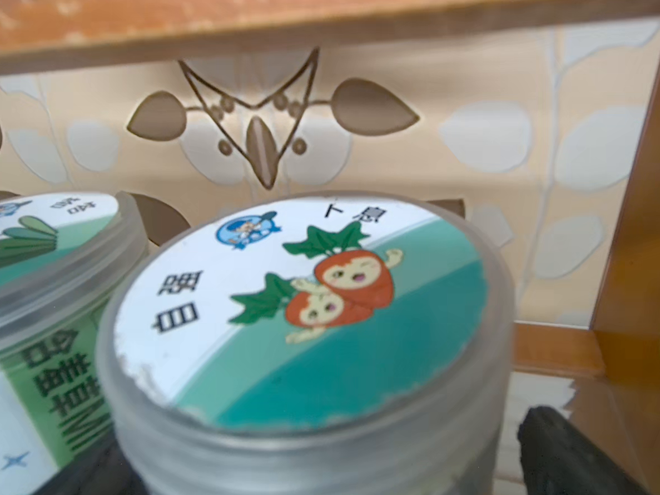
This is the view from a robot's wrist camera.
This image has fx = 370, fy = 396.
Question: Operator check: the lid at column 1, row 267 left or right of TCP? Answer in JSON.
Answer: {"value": "left"}

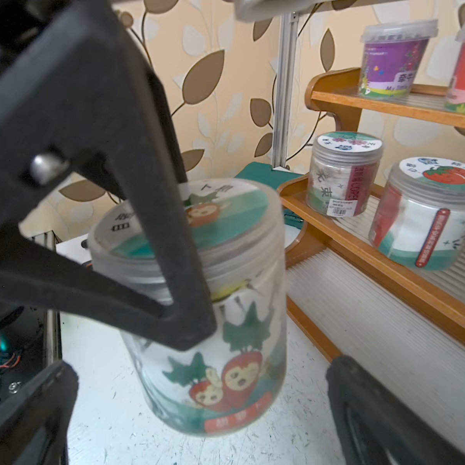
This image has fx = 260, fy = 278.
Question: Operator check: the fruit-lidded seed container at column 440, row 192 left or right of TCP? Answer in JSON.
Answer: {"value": "right"}

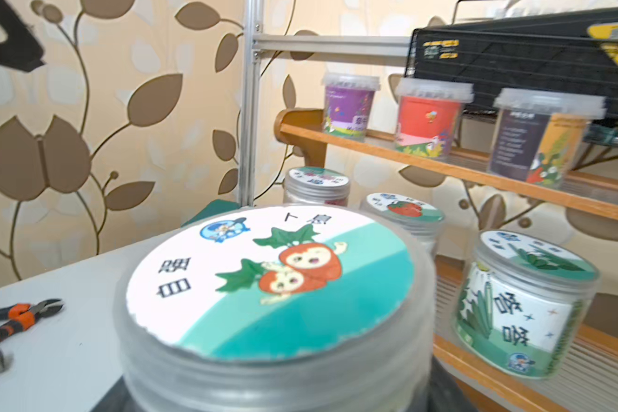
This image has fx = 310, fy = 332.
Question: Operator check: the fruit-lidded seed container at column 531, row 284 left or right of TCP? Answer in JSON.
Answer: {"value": "right"}

